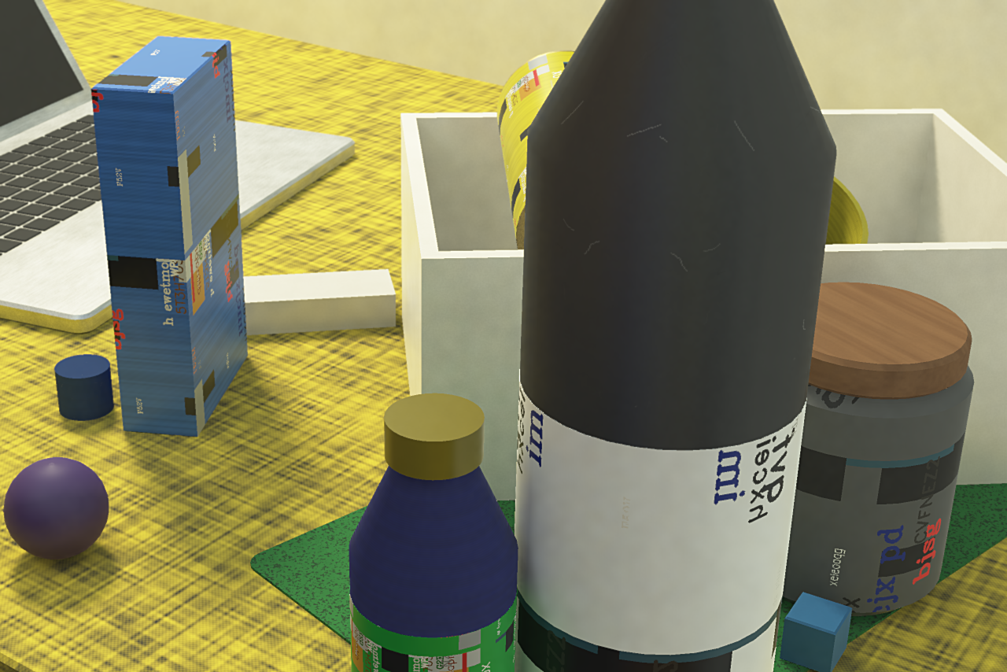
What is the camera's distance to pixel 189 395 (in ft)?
2.42

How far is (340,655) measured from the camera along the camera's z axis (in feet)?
1.96

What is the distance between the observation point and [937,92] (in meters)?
1.08

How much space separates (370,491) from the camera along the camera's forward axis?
708 millimetres

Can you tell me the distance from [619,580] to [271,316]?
43.4 cm

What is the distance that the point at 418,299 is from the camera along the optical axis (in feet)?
2.24

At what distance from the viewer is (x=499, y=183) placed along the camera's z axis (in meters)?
0.84

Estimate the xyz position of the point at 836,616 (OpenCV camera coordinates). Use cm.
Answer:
(12.8, 10.8, 59.2)

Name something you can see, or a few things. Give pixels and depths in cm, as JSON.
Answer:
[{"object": "jar", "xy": [878, 448], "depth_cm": 58.6}, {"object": "bottle", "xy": [433, 550], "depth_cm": 45.5}]

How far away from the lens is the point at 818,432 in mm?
591

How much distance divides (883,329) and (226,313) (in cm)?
34.0

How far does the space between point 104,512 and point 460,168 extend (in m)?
0.29

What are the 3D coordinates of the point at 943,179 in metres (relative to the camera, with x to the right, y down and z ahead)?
(0.239, -0.085, 0.835)

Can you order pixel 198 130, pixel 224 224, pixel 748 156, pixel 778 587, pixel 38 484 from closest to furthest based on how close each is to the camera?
1. pixel 748 156
2. pixel 778 587
3. pixel 38 484
4. pixel 198 130
5. pixel 224 224

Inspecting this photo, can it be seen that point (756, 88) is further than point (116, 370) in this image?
No

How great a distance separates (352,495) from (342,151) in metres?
0.45

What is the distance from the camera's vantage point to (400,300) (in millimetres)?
898

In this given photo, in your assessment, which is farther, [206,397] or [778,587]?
[206,397]
